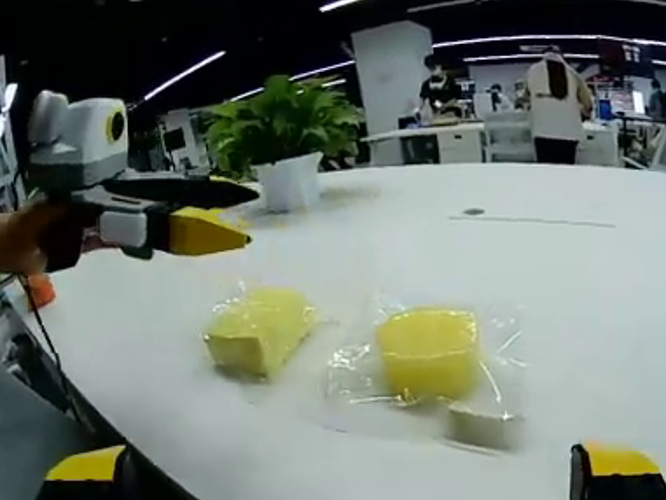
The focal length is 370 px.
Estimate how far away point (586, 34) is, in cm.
389.1
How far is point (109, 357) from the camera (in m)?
0.39
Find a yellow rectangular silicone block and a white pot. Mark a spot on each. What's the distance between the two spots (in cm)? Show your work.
Yellow rectangular silicone block: pixel (429, 345), depth ~ 24.6 cm
White pot: pixel (289, 182), depth ~ 81.5 cm
Difference across the image ~ 34.8 cm
Depth difference = 81.5 - 24.6 = 56.9 cm
Total distance = sqrt(difference across the image**2 + depth difference**2) = sqrt(34.8**2 + 56.9**2) = 66.7 cm
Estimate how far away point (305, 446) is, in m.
0.23
